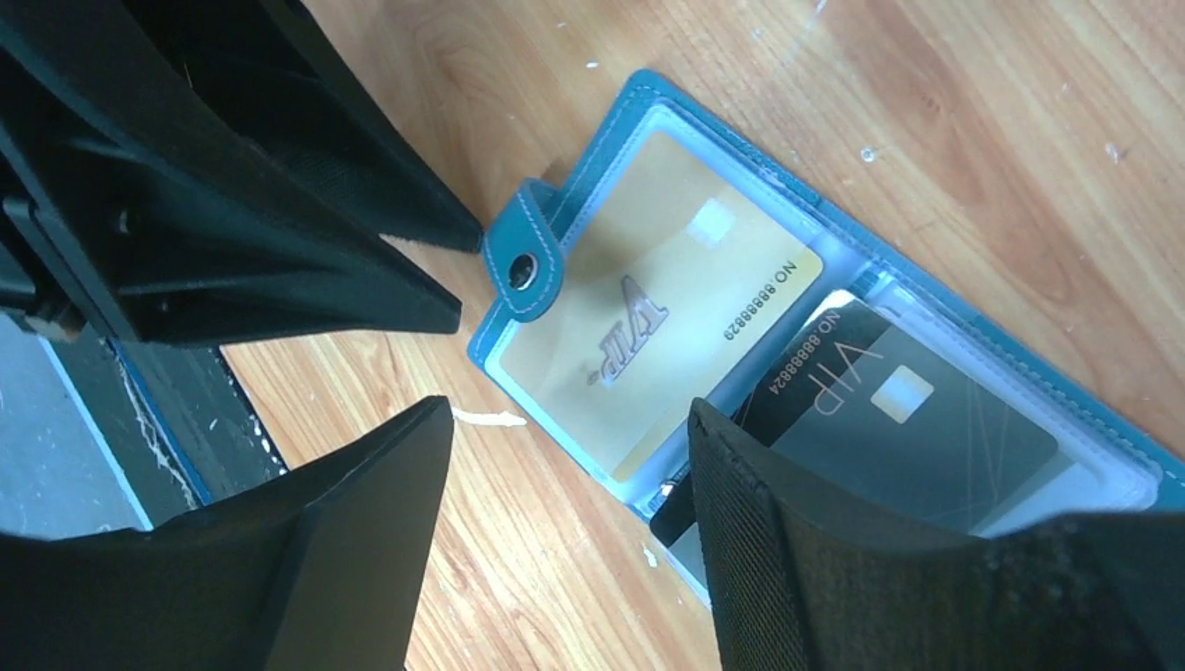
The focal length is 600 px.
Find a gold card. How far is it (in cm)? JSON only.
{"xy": [689, 271], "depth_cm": 15.3}
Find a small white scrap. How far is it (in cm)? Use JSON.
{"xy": [475, 418], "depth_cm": 20.8}
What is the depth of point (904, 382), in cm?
13.1
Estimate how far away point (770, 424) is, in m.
0.149
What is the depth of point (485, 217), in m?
0.190
